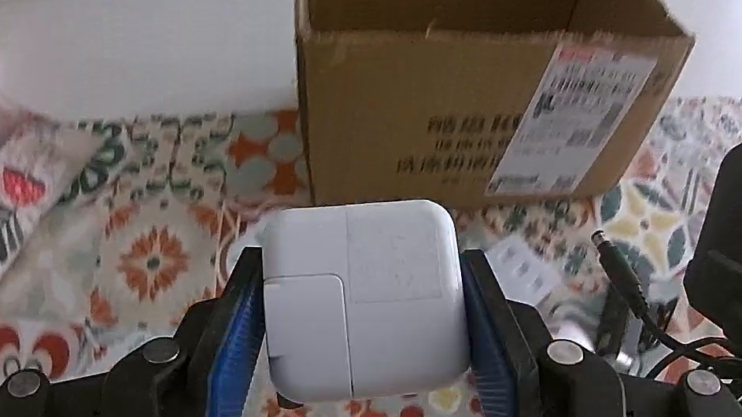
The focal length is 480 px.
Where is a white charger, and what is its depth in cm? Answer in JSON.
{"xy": [363, 298], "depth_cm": 9.6}
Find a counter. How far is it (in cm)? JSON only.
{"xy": [146, 38], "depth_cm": 48.3}
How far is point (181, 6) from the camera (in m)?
0.526
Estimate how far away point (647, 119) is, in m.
0.283
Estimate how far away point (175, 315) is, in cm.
28.3
